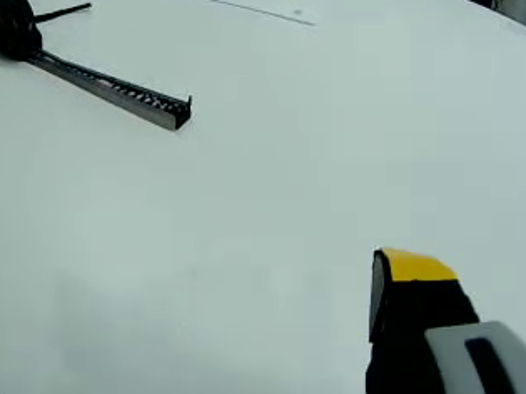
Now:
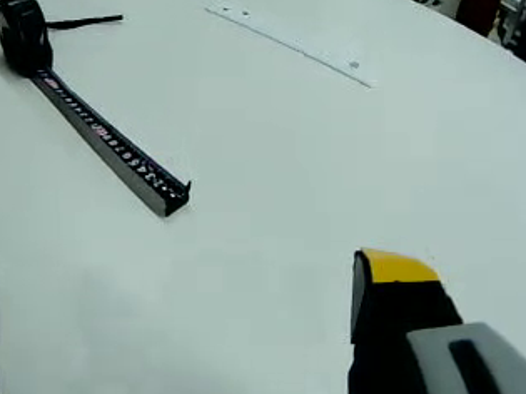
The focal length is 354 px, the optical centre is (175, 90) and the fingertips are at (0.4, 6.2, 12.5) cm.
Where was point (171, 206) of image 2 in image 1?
[179, 119]
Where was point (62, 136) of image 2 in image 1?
[70, 97]
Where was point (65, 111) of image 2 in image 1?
[68, 76]
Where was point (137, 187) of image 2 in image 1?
[149, 115]
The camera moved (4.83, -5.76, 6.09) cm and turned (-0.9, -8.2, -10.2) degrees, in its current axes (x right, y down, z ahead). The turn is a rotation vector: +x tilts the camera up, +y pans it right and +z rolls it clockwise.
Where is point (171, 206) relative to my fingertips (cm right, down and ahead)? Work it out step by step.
Same point in image 1: (179, 119)
Lens distortion: small
Corrected for the turn = (179, 119) rotated by (0.9, 8.2, 10.2) degrees = (225, 119)
Shift in y = 119 - 206 = -87 px
Pixels from centre = 119 - 90 = 29 px
Depth = (focal length * move down - pixels from centre * move ahead) / shift = (354 * (-5.76) - 29 * 6.09) / (-87) = (-2039.04 - 176.61) / (-87) = -2215.65 / (-87) = 25.5 cm
Right of the camera ≈ -0.3 cm
Down from the camera ≈ 8.7 cm
From the fingertips = (right, down, depth) - fingertips = (-0.3, 8.7, 25.5) - (0.4, 6.2, 12.5) = (-0.7, 2.5, 13.0) cm
If I closed now, would that point be between the fingertips? no
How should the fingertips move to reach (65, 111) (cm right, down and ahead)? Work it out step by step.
Same point in image 1: (68, 76)
Lens distortion: small
Corrected for the turn = (68, 76) rotated by (0.9, 8.2, 10.2) degrees = (125, 57)
Shift in x = 125 - 65 = 60 px
Pixels from centre = 125 - 175 = -50 px
Depth = (focal length * move right - pixels from centre * move ahead) / shift = (354 * 4.83 - (-50) * 6.09) / 60 = (1709.82 - (-304.5)) / 60 = 2014.32 / 60 = 33.6 cm
Right of the camera ≈ -10.7 cm
Down from the camera ≈ 2.0 cm
From the fingertips = (right, down, depth) - fingertips = (-10.7, 2.0, 33.6) - (0.4, 6.2, 12.5) = (-11.1, -4.2, 21.1) cm
If I closed now, would that point be between the fingertips? no
